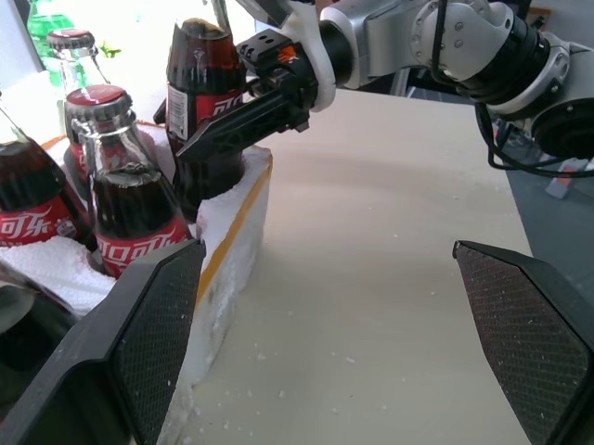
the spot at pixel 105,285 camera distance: 19.5 centimetres
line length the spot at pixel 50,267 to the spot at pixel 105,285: 3.5 centimetres
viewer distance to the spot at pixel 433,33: 24.5 centimetres
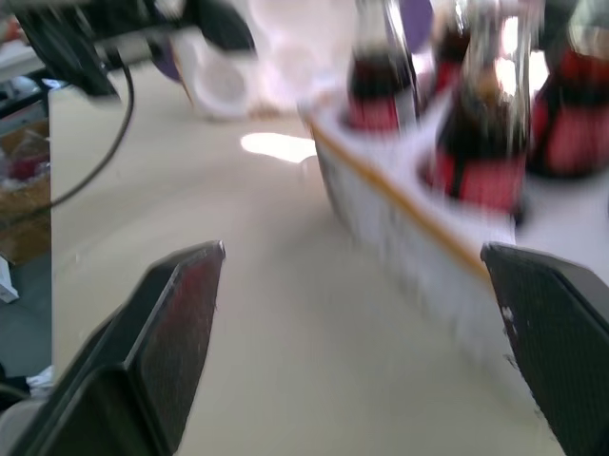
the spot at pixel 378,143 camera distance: 24.5 centimetres
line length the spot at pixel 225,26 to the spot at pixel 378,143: 12.7 centimetres
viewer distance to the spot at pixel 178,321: 7.0 centimetres
